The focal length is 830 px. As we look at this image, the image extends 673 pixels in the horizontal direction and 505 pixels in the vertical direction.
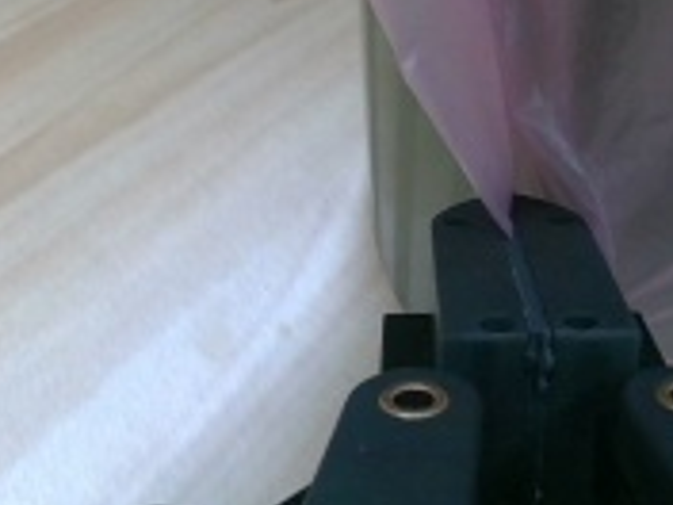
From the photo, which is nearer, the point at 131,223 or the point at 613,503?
the point at 613,503

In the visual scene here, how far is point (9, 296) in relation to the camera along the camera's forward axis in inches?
7.83

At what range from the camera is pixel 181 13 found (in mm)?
251

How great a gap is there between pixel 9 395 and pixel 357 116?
0.362ft

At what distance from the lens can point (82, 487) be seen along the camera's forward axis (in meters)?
0.175

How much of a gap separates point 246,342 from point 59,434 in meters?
0.043

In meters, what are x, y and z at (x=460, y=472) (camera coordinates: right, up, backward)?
(0.010, -0.018, -0.066)

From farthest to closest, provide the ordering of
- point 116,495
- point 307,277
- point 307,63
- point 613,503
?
point 307,63, point 307,277, point 116,495, point 613,503

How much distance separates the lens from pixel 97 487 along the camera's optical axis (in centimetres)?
17.6

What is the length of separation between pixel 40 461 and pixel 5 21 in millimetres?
132

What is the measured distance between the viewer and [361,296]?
7.87 inches

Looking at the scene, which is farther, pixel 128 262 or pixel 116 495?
pixel 128 262

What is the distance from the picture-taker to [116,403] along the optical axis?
0.185m

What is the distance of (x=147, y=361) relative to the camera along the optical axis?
0.626ft

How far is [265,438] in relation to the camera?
18.1 cm

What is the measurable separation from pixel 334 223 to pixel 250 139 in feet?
0.114

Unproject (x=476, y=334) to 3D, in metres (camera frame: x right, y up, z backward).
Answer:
(0.015, -0.008, -0.084)

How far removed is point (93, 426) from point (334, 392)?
51 millimetres

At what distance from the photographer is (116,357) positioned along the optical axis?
0.191 metres

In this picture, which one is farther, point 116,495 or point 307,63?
point 307,63

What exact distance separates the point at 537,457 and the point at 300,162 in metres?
0.147

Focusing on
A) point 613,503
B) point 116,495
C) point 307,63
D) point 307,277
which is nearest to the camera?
point 613,503

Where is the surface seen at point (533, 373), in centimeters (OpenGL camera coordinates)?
(2.0, -1.2, -8.3)
